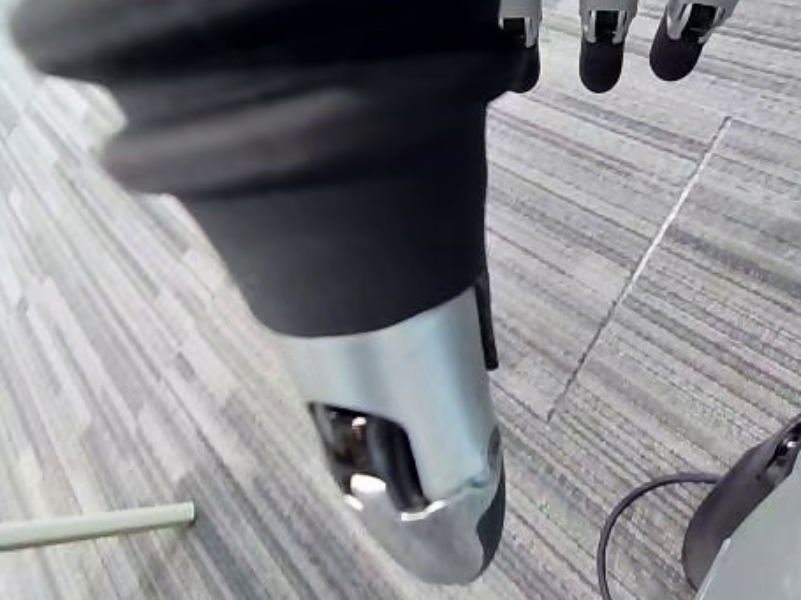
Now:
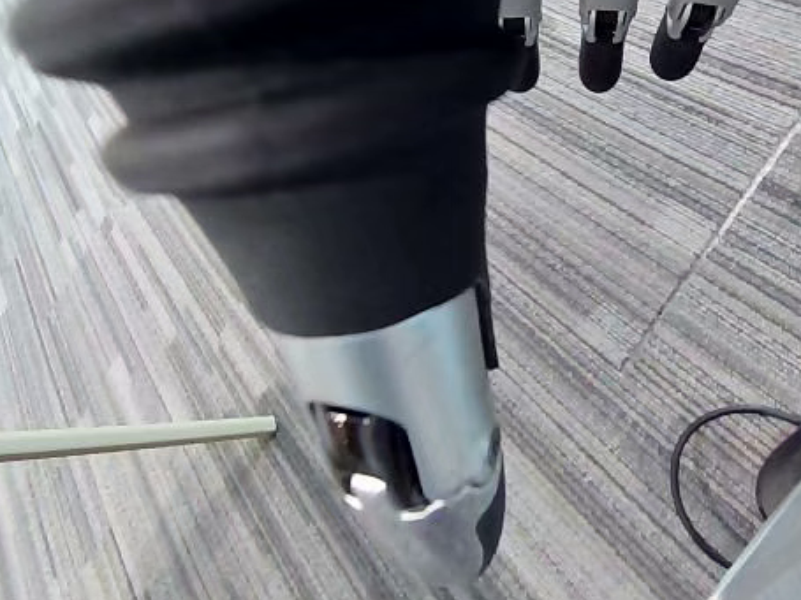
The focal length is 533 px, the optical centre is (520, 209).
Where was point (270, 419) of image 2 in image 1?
[188, 506]
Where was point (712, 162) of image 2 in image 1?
[623, 212]
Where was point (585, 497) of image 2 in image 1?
[515, 561]
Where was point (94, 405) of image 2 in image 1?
[0, 504]
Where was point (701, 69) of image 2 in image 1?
[611, 126]
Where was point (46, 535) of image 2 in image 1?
out of view
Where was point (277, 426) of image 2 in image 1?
[195, 513]
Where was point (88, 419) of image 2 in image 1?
out of view
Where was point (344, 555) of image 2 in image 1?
out of view
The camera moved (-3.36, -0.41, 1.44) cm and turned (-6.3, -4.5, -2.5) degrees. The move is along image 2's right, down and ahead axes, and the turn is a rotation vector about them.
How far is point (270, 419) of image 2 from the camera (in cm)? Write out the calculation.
Same point in image 1: (188, 506)
Lens distortion: small
With the camera's turn undone = (188, 506) rotated by (6.3, 4.5, 2.5) degrees = (248, 410)
Disparity in x = 248 - 270 = -22 px
Pixels from centre = 248 - 520 = -272 px
Depth = (focal length * move right - pixels from centre * move ahead) / disparity = (533 * (-3.36) - (-272) * 1.44) / (-22) = (-1790.88 - (-391.68)) / (-22) = -1399.2 / (-22) = 63.6 cm
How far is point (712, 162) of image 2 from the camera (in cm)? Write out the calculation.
Same point in image 1: (623, 212)
Lens distortion: small
With the camera's turn undone = (623, 212) rotated by (6.3, 4.5, 2.5) degrees = (669, 158)
Disparity in x = 669 - 712 = -43 px
Pixels from centre = 669 - 520 = 149 px
Depth = (focal length * move right - pixels from centre * move ahead) / disparity = (533 * (-3.36) - 149 * 1.44) / (-43) = (-1790.88 - 214.56) / (-43) = -2005.44 / (-43) = 46.6 cm
